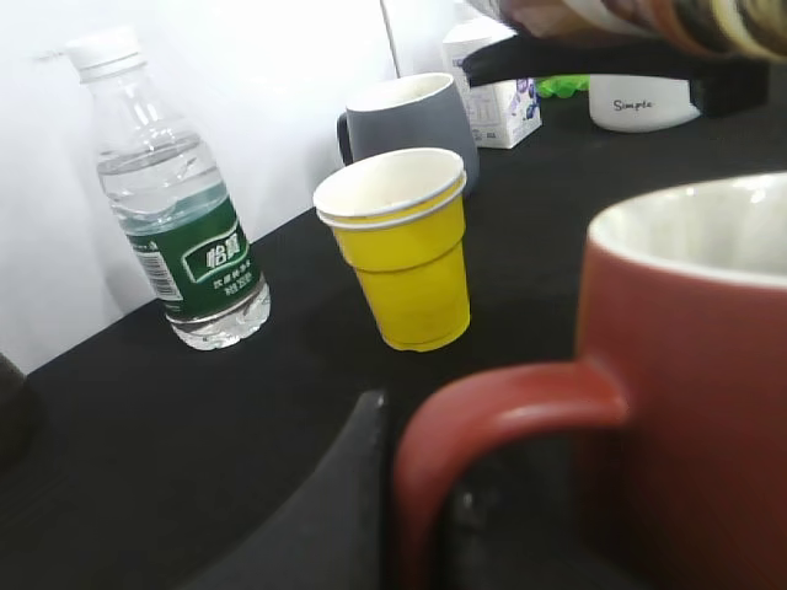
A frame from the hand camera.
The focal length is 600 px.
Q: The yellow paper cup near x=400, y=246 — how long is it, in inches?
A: 3.9 inches
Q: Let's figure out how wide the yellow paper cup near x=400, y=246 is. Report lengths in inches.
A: 2.3 inches
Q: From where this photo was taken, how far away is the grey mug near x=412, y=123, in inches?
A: 16.1 inches
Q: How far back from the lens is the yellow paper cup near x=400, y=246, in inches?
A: 10.5 inches
